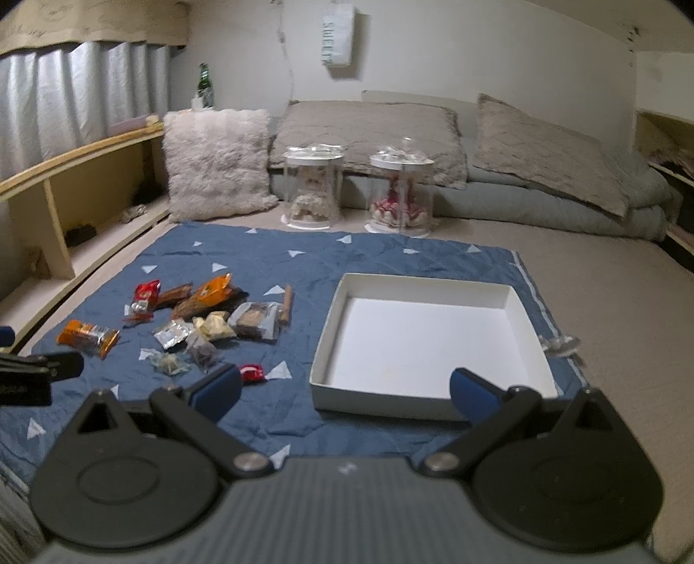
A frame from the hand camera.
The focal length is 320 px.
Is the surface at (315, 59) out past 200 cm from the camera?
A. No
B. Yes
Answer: A. No
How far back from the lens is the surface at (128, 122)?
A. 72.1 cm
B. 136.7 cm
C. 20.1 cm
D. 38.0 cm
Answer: A. 72.1 cm
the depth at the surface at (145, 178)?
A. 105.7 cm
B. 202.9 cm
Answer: A. 105.7 cm
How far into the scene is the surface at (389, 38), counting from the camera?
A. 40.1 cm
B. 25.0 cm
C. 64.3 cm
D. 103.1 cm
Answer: D. 103.1 cm
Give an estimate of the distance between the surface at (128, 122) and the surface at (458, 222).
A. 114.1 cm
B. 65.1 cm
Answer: A. 114.1 cm
